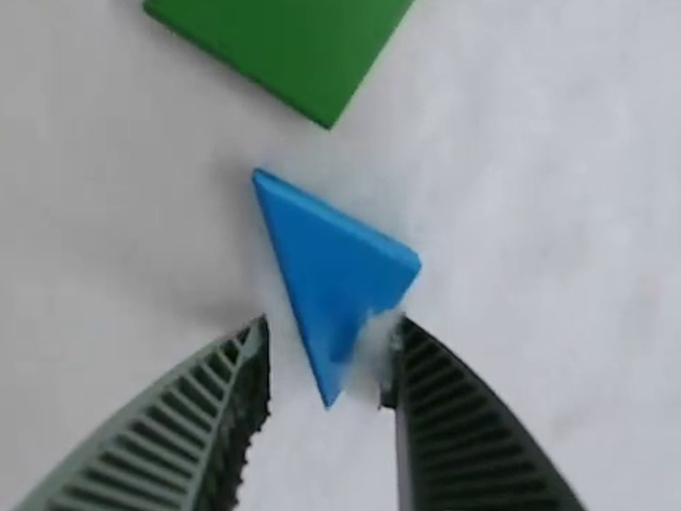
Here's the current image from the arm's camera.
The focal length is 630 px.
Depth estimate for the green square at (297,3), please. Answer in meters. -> Approximately 0.095 m.
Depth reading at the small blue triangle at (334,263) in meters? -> Approximately 0.114 m.
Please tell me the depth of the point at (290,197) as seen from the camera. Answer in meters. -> Approximately 0.109 m.
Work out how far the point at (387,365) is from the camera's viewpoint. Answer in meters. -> Approximately 0.124 m.
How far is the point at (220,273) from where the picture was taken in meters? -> Approximately 0.118 m.
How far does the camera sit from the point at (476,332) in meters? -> Approximately 0.126 m.
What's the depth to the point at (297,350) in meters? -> Approximately 0.125 m.
